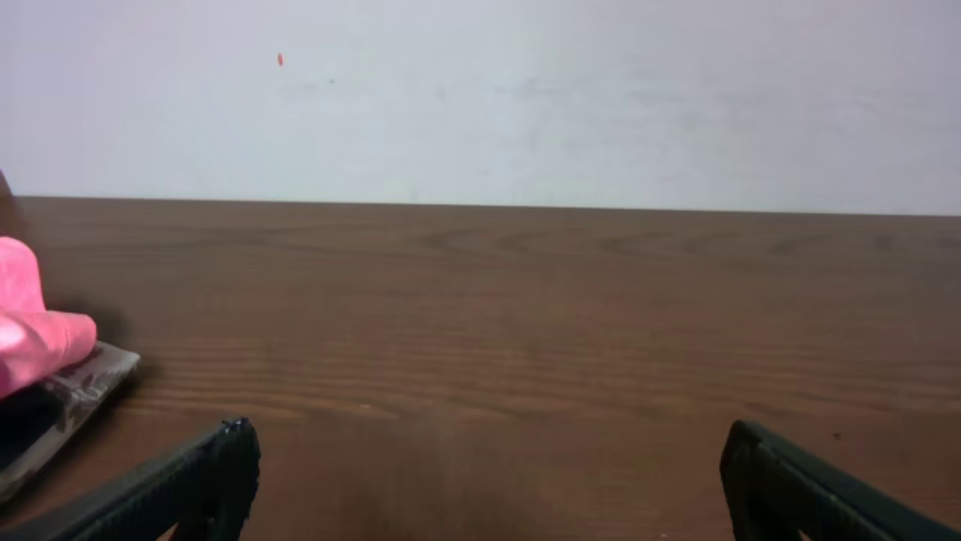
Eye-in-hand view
Projected onto the approach axis, the distance from the fingertips to the pink fabric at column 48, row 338 comes to 5 inches.
In the photo, the pink fabric is found to the left of the gripper.
